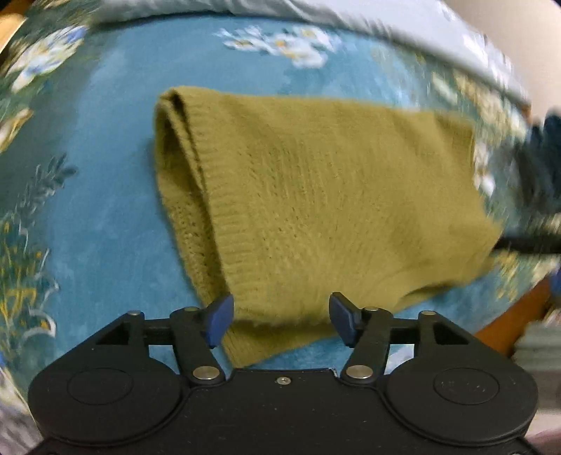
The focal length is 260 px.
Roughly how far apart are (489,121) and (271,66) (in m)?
0.58

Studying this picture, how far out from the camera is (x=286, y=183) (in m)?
0.21

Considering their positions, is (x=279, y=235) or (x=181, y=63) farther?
(x=181, y=63)

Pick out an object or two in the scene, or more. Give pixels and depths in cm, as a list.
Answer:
- olive-green knit sweater (315, 195): 21.9 cm
- teal floral bedspread (105, 174): 22.3 cm

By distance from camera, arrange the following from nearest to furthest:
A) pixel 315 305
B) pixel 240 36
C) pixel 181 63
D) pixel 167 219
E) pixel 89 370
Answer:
pixel 89 370 → pixel 315 305 → pixel 167 219 → pixel 181 63 → pixel 240 36

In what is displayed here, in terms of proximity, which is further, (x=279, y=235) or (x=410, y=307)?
(x=410, y=307)

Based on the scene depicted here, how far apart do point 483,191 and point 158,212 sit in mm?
498

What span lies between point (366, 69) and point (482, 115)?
37.8 centimetres

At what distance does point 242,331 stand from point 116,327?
0.12 meters

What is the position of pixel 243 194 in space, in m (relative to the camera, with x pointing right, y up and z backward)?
(-0.031, 0.030, -0.197)

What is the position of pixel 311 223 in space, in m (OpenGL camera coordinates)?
(0.021, 0.008, -0.211)

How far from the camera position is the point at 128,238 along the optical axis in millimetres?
213

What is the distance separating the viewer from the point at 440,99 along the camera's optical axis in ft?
1.41

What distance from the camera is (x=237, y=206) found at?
192 mm

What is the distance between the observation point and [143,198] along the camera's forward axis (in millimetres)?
228

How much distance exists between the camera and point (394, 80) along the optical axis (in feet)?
1.31

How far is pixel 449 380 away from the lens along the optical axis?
0.05 metres

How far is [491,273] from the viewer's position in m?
0.32
